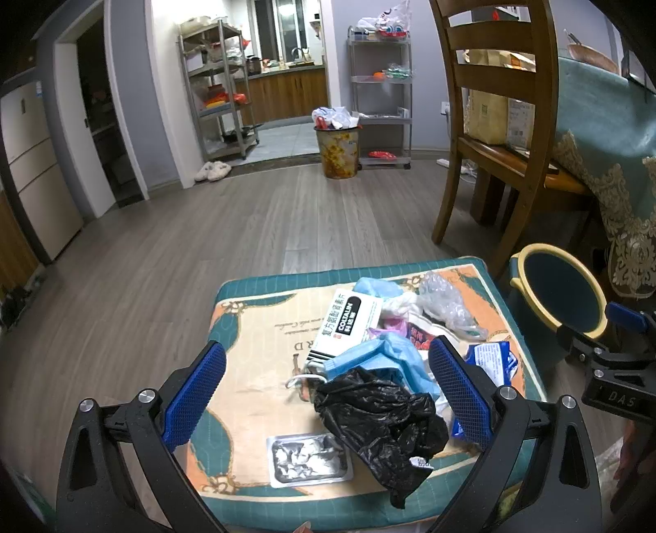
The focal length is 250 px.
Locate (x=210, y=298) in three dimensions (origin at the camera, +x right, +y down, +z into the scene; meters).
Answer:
(-0.390, 0.092, 0.760)

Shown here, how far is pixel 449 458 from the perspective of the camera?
0.699 feet

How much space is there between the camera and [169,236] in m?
1.089

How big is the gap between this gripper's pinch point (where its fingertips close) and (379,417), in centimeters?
10.7

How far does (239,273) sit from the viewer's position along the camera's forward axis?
836mm

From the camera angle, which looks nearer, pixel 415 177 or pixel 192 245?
pixel 192 245

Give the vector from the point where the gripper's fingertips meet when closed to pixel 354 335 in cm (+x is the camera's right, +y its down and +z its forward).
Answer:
(3.1, 4.7, 17.7)

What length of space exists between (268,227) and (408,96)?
110.5 centimetres

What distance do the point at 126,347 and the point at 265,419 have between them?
69.6cm

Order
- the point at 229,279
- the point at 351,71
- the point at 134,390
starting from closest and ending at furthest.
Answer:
the point at 134,390
the point at 229,279
the point at 351,71

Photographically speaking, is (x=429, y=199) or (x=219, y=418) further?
(x=429, y=199)

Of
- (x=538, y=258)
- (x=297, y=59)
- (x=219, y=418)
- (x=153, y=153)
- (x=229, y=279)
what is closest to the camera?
(x=219, y=418)

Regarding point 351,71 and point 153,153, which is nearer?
point 351,71

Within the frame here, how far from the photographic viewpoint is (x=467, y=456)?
208mm

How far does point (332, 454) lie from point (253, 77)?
3565mm

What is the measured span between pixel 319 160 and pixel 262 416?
63.88 inches

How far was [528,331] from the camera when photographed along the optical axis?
14.13 inches

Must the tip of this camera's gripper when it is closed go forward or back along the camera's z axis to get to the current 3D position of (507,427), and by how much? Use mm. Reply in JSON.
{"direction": "back", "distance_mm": 83}

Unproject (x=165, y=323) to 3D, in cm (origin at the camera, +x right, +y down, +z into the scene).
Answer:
(-53.9, 17.6, 69.0)

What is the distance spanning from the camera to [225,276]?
0.830 m

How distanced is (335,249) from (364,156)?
819 mm

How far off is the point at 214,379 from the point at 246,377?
10.20 inches

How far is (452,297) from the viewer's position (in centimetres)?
34.4

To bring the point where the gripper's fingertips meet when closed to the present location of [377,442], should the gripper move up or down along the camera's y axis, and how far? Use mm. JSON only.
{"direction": "down", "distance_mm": 96}

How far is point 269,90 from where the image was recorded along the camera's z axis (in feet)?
8.374

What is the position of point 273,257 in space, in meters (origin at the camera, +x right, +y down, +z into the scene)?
(-0.200, -0.047, 0.885)

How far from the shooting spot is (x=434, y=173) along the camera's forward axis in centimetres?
134.9
